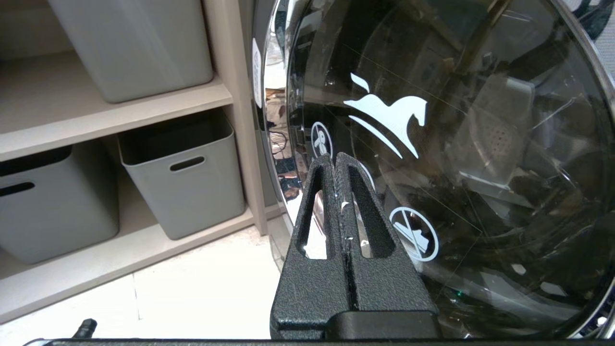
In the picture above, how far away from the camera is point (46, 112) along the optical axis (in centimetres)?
60.8

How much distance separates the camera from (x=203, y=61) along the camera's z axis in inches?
25.85

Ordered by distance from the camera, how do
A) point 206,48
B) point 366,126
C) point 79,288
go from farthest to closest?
point 79,288, point 206,48, point 366,126

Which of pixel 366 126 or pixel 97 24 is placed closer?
pixel 366 126

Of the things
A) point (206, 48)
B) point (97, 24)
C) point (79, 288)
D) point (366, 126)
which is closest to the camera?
point (366, 126)

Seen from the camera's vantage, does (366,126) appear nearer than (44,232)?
Yes

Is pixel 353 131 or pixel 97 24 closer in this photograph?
pixel 353 131

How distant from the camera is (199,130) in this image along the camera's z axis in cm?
87.6

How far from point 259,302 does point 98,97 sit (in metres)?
0.596

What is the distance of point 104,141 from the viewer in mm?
957

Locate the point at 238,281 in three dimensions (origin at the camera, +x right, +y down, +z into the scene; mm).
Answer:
(-179, 286, 812)

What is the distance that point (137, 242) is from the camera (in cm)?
85.0

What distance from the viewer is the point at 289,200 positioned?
477 millimetres

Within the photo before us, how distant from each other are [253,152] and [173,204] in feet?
0.837

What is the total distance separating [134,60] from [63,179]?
32.7 cm

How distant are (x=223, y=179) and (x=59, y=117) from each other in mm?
355

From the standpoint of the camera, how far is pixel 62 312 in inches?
29.38

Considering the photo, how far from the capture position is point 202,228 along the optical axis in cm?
87.2

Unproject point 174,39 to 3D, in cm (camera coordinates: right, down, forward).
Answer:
(-25.8, -26.4, 60.2)

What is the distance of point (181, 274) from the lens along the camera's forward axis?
822 millimetres

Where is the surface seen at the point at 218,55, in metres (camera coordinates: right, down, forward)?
(-0.181, -0.245, 0.637)

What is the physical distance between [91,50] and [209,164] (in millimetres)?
317

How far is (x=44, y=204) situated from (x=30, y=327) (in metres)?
0.296
